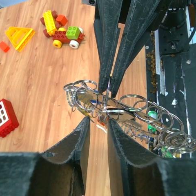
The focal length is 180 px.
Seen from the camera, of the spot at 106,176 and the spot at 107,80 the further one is the spot at 106,176.
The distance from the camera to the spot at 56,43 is 56.0 cm.
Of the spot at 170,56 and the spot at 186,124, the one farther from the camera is the spot at 170,56.
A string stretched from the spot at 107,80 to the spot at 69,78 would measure 40.5 cm.
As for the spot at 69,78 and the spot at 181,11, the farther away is the spot at 69,78.
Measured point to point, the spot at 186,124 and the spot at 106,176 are 20.6 cm apart.
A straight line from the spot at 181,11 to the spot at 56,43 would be 36.2 cm long.
